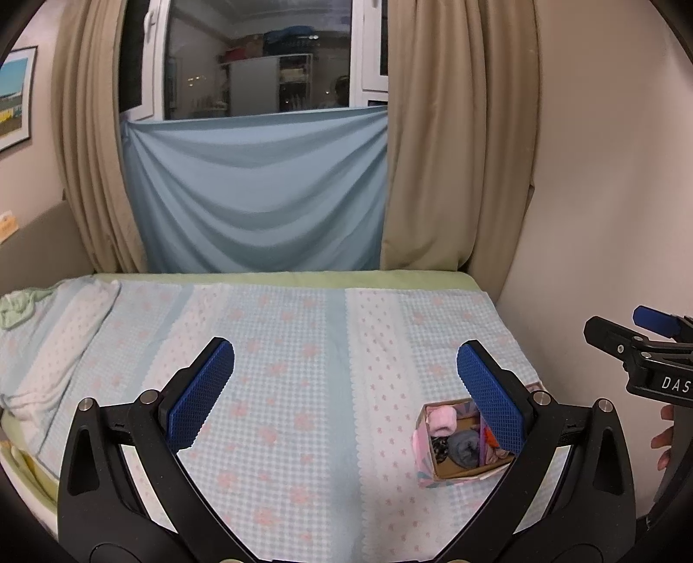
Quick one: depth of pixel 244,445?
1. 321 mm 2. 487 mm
2. 487 mm
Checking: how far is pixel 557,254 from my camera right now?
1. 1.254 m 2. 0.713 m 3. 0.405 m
2. 0.713 m
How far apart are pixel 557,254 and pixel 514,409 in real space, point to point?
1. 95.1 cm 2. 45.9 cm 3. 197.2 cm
1. 95.1 cm
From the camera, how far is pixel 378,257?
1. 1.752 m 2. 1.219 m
2. 1.219 m
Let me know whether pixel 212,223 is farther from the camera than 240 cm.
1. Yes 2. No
2. No
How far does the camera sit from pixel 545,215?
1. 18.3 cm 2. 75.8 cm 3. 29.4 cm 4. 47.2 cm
2. 75.8 cm
